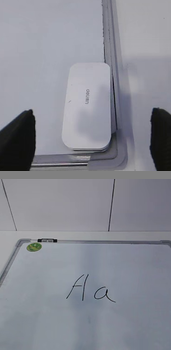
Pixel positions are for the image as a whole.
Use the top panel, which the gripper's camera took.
the eraser seen at (87,106) camera range = 29.9 cm
L/R offset to the eraser seen at (87,106) = 0.4 cm left
